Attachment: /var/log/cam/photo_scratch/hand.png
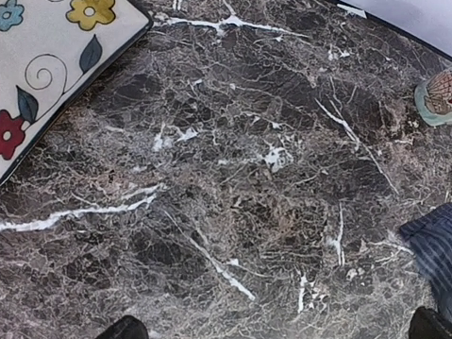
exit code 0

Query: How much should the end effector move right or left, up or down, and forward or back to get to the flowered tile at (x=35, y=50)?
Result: left by 21.4 cm, up by 8.9 cm, forward by 18.1 cm
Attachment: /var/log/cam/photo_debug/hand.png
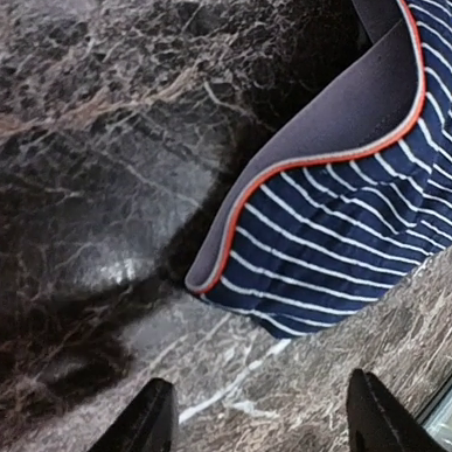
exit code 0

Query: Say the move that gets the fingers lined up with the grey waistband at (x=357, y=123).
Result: right by 2.2 cm, up by 6.3 cm
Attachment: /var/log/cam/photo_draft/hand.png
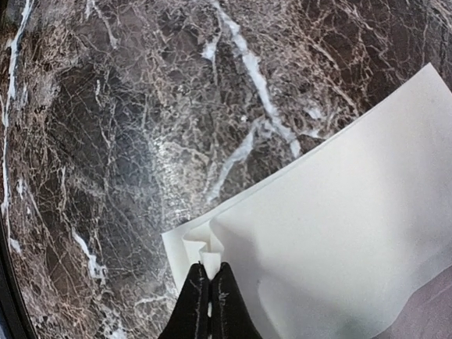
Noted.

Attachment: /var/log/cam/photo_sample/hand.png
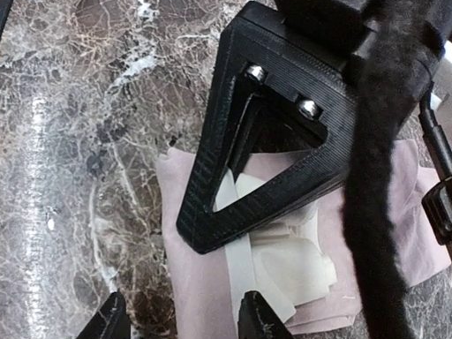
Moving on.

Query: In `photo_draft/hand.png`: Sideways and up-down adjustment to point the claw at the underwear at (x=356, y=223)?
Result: right by 5.5 cm, up by 2.5 cm
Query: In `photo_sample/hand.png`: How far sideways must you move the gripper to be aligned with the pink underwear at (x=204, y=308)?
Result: right by 0.8 cm
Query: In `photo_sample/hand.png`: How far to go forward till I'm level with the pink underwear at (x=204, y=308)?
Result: ~1.0 cm
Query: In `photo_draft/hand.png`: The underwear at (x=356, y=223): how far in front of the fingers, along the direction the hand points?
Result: ~0.6 cm
